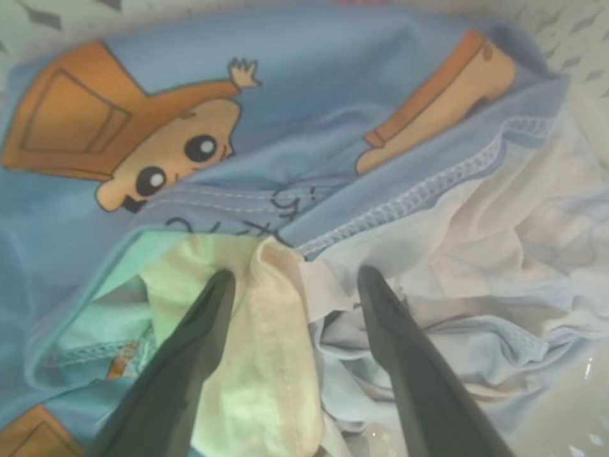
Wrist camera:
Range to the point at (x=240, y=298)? 9.2cm
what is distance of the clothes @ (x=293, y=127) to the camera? 6.9cm
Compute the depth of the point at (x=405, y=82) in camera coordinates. 6.2cm
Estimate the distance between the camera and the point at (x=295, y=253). 7.9cm
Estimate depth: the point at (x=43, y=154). 6.8cm
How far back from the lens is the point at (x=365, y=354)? 10.0cm
